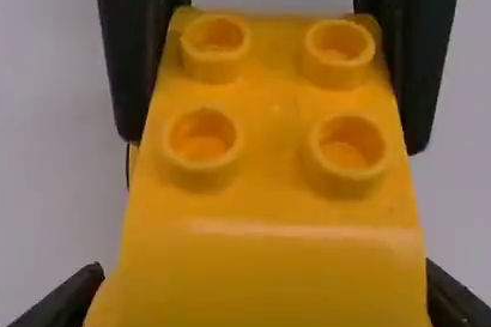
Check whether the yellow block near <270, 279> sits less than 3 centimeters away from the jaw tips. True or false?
false
